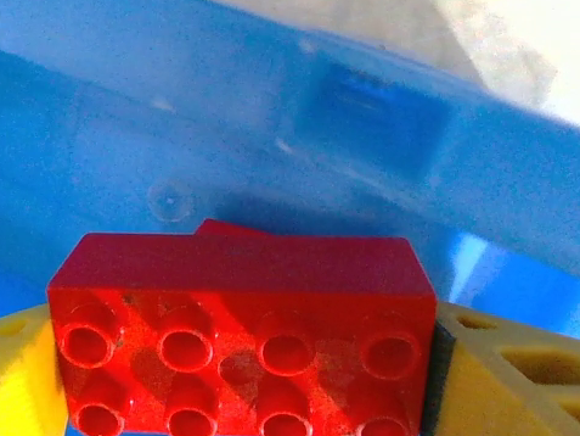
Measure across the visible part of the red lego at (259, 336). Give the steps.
True size: about 6.0 cm
Edges: (56, 336), (429, 336)
Size in the image = 429 - 56 = 373 px
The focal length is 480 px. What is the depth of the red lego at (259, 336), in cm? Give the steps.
Distance from the camera = focal length * true size / size in the image = 480 * 6.0 / 373 = 7.7 cm
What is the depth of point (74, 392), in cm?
8.1
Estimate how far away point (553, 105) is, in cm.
13.3
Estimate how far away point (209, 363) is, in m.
0.079
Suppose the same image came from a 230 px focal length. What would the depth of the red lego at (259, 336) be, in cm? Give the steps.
Distance from the camera = focal length * true size / size in the image = 230 * 6.0 / 373 = 3.7 cm
